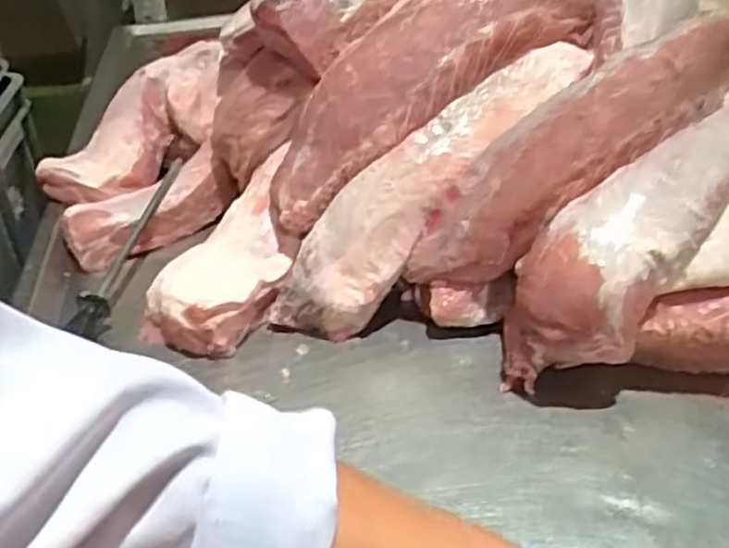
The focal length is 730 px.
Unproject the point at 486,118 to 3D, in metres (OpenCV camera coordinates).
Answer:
(0.134, -0.170, 0.799)

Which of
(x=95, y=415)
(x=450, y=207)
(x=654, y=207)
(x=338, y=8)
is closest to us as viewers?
(x=95, y=415)

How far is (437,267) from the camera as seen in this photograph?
78.0 cm

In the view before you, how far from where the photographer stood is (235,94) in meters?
0.99

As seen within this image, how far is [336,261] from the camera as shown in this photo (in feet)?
2.59

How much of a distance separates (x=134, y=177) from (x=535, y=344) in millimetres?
669

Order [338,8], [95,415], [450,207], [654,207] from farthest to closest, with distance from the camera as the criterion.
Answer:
[338,8] → [450,207] → [654,207] → [95,415]

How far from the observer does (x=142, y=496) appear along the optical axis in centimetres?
28.5

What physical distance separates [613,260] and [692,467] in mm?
190

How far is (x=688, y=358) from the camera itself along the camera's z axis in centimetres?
70.7

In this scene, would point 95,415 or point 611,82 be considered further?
point 611,82

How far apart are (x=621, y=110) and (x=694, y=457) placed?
330mm

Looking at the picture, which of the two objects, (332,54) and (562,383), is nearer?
(562,383)

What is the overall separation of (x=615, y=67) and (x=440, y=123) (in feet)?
0.61

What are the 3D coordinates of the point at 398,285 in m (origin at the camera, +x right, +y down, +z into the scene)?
(0.040, 0.014, 0.853)

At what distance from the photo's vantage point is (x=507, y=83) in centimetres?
82.0

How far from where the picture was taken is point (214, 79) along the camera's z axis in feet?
3.90

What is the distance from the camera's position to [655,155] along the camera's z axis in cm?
70.3

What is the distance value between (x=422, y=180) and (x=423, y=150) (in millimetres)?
37

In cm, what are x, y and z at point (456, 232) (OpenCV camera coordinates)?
(9.7, -4.4, 76.9)

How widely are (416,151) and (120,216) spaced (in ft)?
1.34

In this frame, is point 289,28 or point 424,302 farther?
point 289,28

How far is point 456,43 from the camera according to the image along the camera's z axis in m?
0.81
